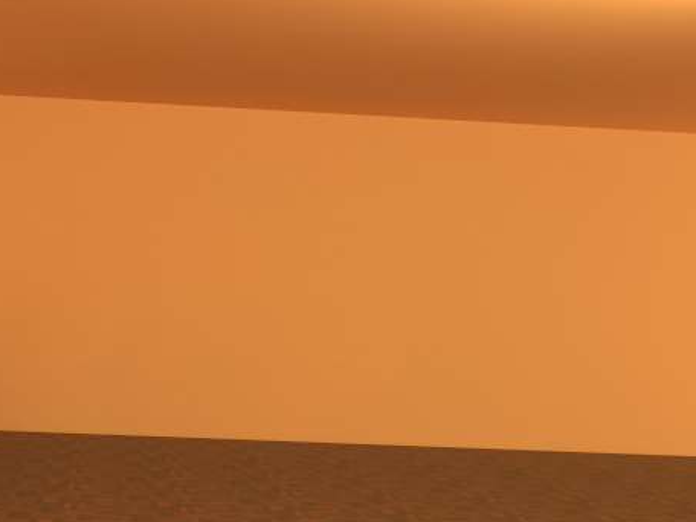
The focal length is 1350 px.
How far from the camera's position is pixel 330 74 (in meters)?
5.67

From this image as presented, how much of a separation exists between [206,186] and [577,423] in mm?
2318

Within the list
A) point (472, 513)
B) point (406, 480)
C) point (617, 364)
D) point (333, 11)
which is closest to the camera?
point (333, 11)

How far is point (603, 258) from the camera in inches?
289

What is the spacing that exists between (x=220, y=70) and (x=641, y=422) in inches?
124

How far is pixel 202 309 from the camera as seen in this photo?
22.9ft

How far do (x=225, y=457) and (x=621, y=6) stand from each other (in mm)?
3113

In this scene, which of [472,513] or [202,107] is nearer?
[472,513]

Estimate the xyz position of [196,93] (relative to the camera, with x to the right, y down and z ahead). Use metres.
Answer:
(-0.73, -0.81, 6.47)

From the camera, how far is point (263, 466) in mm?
6114

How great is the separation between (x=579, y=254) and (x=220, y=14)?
3442 mm

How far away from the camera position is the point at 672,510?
5598 millimetres

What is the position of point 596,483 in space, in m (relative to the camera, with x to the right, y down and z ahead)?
(1.10, 0.99, 6.23)

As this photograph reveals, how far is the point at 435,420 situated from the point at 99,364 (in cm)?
178

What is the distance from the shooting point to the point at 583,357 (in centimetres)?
733

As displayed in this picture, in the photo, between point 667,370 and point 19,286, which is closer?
point 19,286

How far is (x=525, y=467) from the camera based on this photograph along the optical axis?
259 inches

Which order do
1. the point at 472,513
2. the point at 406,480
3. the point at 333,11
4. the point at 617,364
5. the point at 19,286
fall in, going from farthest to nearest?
the point at 617,364 → the point at 19,286 → the point at 406,480 → the point at 472,513 → the point at 333,11

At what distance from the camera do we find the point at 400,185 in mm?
7160

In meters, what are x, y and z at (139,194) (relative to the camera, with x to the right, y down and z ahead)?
(-1.07, -0.34, 6.92)

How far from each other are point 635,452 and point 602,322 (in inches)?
27.8

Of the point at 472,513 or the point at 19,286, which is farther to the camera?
the point at 19,286

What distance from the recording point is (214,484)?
18.1 feet
